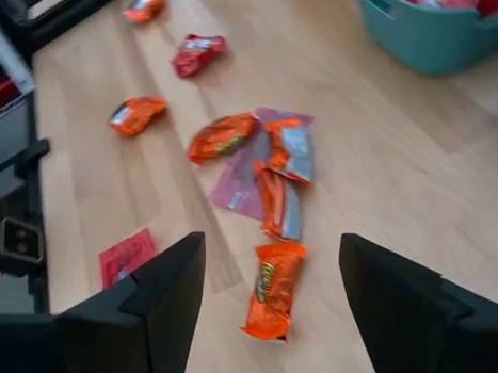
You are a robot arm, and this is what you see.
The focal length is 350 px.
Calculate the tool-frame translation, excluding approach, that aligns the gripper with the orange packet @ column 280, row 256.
Right 1.9 cm, down 8.6 cm
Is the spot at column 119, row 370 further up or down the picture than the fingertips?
Down
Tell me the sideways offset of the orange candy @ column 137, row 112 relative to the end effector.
Left 13.1 cm
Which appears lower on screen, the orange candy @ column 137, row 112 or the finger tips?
The finger tips
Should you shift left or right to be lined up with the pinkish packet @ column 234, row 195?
Left
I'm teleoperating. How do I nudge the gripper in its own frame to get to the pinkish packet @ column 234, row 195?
Left 1.8 cm, down 6.5 cm, forward 19.5 cm
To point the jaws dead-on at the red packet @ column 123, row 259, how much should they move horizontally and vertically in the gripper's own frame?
Left 12.3 cm, down 12.6 cm
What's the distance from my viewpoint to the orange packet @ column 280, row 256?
25.8 cm
